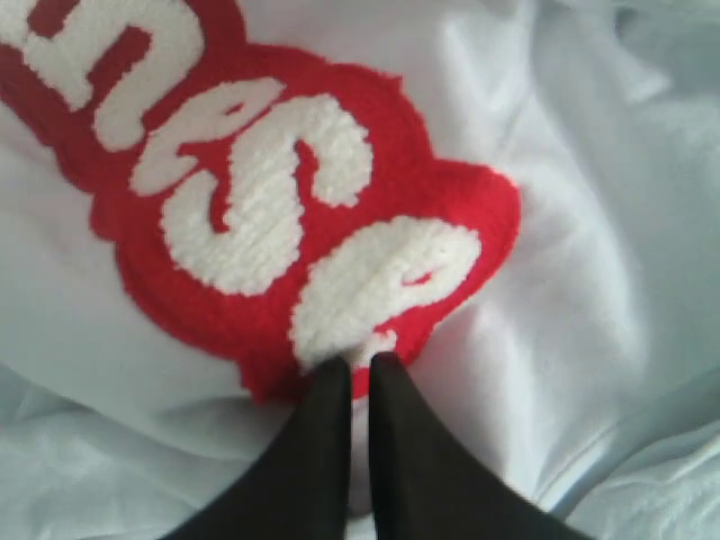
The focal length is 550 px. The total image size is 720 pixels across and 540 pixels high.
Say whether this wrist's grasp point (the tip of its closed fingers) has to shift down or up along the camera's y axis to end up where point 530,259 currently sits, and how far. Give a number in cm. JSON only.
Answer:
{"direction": "up", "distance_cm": 2.9}

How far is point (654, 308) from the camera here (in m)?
0.129

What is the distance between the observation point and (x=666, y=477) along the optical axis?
128 mm

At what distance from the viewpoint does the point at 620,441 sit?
130 millimetres

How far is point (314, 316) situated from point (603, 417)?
2.85 inches

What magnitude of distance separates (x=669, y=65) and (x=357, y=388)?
0.102 m

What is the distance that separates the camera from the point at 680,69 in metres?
0.128

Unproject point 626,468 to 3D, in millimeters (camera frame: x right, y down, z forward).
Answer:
(63, 52, 131)

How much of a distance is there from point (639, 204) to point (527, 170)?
0.099 ft

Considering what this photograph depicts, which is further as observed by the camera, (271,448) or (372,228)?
(372,228)

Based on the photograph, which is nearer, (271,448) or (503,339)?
(271,448)

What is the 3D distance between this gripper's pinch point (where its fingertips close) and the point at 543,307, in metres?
0.046

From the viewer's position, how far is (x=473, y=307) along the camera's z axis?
120 millimetres

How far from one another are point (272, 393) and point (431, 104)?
0.067 m

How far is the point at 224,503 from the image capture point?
0.067 m

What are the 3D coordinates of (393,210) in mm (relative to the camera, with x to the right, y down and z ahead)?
(7, -7, 110)

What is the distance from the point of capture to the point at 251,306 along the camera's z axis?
10.7 cm

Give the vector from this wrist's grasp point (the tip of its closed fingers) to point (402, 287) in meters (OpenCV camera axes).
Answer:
(0.009, -0.024, -0.011)

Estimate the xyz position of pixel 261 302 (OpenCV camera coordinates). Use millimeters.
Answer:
(-19, 11, 107)

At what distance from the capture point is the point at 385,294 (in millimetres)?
109

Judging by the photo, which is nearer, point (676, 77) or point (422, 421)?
point (422, 421)

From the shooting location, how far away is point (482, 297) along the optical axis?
0.122m

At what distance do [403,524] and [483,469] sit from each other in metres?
0.017
